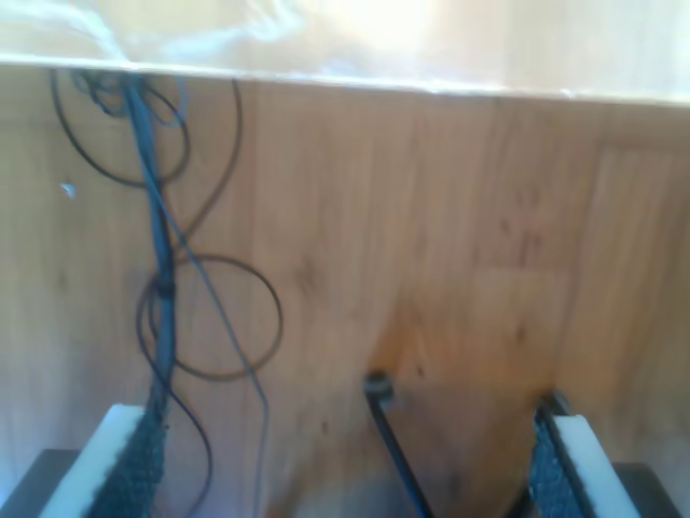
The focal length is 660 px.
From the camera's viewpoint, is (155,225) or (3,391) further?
(3,391)

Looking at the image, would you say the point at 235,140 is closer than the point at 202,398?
Yes

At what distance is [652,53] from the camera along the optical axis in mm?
316

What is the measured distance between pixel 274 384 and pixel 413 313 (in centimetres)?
8.8

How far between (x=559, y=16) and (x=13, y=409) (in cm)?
34.8

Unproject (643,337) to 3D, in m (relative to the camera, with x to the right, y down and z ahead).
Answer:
(0.172, 0.048, 0.393)

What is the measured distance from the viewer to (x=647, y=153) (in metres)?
0.351

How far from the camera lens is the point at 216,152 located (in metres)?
0.322

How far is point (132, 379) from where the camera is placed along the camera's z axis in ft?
1.211

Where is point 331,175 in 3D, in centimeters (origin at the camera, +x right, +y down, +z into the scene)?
(-1.1, -4.1, 33.3)

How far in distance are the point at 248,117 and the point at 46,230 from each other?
0.119 m

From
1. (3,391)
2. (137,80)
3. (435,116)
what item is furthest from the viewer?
(3,391)

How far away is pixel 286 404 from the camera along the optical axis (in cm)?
37.6

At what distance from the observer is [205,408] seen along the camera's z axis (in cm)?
37.0

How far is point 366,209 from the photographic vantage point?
1.120ft

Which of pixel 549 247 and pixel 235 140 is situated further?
pixel 549 247

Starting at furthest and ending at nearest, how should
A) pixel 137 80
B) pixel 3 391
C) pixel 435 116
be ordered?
1. pixel 3 391
2. pixel 435 116
3. pixel 137 80

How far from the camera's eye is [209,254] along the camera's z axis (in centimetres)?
33.8

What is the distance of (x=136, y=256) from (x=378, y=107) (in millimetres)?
147

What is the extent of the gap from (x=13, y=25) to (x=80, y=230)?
10.4 cm

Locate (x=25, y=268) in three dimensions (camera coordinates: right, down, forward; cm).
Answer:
(-16.8, 0.6, 34.0)

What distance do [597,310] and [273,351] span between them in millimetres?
188

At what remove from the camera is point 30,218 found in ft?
1.087
